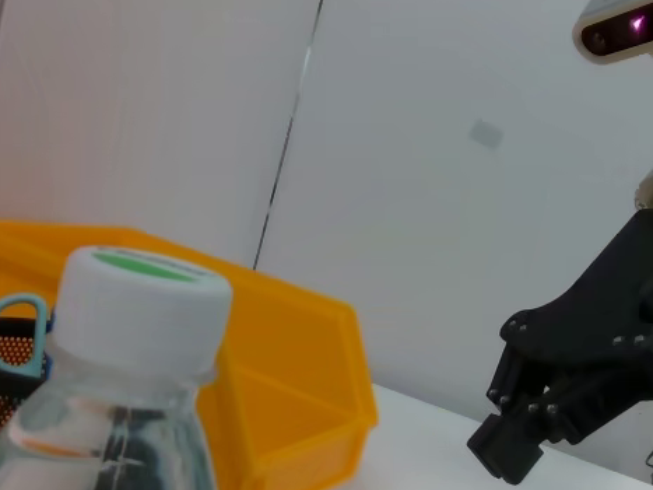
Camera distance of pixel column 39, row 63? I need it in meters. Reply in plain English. It's about 0.500 meters away.
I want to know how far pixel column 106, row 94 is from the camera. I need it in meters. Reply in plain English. Somewhere near 0.565 meters.
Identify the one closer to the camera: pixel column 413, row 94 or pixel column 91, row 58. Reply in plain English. pixel column 91, row 58
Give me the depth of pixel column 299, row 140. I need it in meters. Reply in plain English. Approximately 0.850 meters.
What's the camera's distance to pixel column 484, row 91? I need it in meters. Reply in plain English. The depth is 0.795 meters.
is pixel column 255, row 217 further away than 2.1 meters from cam no
